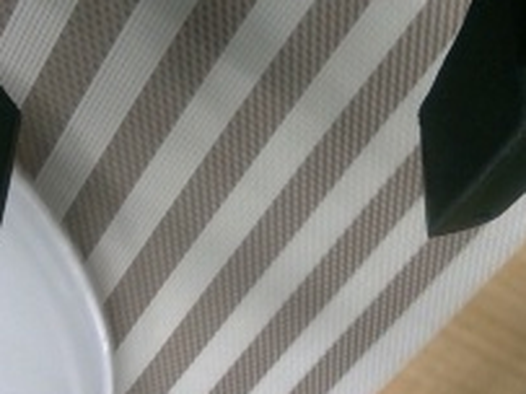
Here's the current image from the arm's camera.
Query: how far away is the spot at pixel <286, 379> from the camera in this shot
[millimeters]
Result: Around 184 millimeters.
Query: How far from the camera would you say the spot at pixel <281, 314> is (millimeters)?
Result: Around 174 millimeters.
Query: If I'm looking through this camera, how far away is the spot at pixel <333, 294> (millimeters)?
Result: 172 millimeters from the camera.
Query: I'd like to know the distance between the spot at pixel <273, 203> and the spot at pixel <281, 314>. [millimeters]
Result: Approximately 38 millimeters.
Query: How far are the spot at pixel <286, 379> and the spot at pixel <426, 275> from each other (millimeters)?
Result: Roughly 57 millimeters in a straight line.
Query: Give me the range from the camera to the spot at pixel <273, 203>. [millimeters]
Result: Roughly 159 millimeters.
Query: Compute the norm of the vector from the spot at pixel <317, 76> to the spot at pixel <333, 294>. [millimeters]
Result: ~66 millimeters
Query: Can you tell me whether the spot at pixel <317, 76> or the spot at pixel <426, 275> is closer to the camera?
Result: The spot at pixel <317, 76>.
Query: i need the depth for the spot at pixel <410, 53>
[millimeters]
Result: I'd say 145 millimeters.
